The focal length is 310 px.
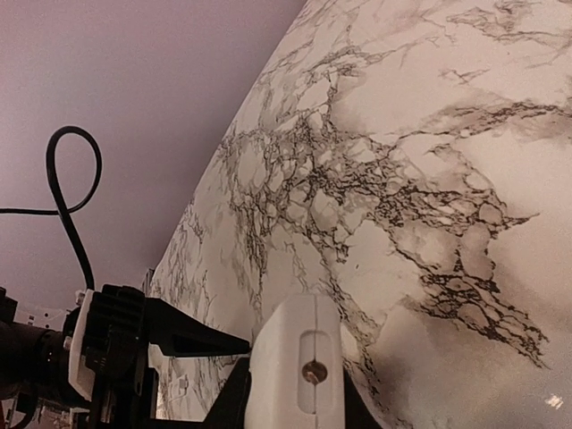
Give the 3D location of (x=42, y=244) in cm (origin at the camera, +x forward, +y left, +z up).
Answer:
(55.2, 53.4, -7.3)

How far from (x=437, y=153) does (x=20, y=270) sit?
83.6 cm

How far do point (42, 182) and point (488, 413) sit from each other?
0.724 m

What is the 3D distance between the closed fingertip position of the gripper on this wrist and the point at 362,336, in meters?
0.066

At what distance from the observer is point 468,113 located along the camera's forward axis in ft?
0.450

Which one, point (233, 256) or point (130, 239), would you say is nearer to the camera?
point (233, 256)

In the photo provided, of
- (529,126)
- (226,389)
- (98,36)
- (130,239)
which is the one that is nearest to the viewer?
(226,389)

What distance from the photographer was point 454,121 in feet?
0.473

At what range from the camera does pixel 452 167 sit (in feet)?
0.450

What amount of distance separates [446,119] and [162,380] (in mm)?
427

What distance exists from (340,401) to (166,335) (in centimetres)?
18.7

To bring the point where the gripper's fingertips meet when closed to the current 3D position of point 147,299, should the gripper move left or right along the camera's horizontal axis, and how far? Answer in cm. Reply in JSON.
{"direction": "left", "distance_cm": 9.5}

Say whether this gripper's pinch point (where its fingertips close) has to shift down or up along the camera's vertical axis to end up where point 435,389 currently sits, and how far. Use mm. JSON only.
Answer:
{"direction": "down", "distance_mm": 22}

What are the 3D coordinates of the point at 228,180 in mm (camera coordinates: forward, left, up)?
(420, 70, 43)

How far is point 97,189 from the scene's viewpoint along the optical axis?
0.557 meters

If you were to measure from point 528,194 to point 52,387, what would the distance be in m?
0.290

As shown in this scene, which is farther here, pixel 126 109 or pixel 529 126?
pixel 126 109

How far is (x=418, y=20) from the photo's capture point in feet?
0.650

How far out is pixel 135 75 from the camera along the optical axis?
1.635 feet

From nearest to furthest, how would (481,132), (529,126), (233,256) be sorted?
(529,126)
(481,132)
(233,256)

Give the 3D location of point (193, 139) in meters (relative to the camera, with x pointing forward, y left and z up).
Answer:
(0.581, 0.169, 0.143)

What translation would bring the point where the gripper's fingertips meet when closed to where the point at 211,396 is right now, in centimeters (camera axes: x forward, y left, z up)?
(14.5, 6.3, -11.4)

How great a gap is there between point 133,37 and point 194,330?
1.756 feet

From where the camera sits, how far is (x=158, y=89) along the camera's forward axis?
1.717 ft

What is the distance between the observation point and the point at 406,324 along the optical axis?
12.7 cm

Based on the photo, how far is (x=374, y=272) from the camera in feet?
0.512
